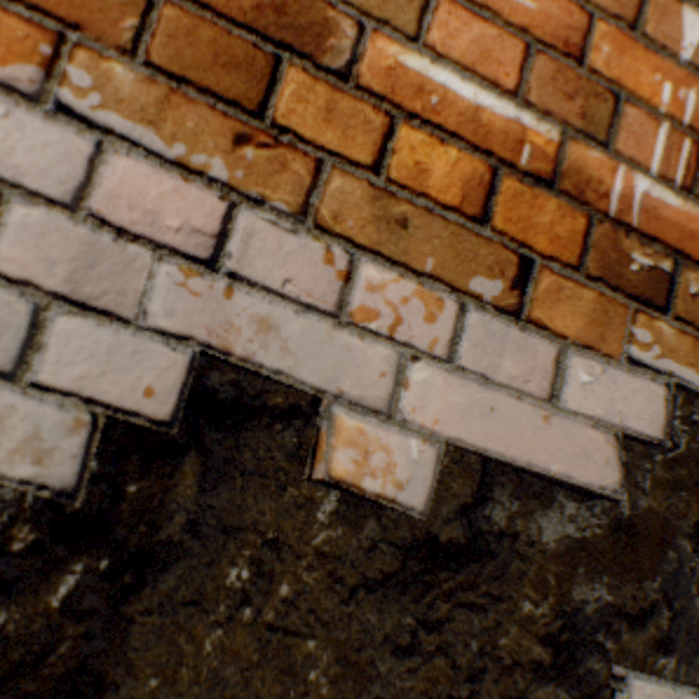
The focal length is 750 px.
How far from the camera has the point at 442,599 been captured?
0.88 meters

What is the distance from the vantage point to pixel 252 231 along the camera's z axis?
2.73ft

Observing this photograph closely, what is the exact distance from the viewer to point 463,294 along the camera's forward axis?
3.14 ft

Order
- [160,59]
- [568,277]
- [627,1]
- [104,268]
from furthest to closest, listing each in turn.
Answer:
[627,1]
[568,277]
[160,59]
[104,268]

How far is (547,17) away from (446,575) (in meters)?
0.74

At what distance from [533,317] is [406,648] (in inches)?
17.2

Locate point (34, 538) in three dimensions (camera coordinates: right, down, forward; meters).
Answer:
(-0.30, 0.18, 0.67)

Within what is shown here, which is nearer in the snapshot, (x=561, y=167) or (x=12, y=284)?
(x=12, y=284)

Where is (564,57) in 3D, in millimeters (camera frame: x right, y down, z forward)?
(277, -391, 1074)

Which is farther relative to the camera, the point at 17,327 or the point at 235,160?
the point at 235,160

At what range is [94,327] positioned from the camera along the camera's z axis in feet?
2.38

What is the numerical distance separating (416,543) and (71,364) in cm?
44

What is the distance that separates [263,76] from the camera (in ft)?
2.83

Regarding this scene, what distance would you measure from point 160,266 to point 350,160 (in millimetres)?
273

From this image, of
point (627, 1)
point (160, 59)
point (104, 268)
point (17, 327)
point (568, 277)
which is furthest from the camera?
point (627, 1)

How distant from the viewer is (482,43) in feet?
3.32

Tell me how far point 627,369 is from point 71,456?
73 cm

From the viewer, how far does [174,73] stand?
81cm

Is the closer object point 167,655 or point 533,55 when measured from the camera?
point 167,655

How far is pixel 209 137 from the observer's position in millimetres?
823

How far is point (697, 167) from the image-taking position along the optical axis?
1.17 m

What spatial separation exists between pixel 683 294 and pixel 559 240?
22cm

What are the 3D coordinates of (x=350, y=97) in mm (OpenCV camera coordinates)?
(-5, -300, 913)
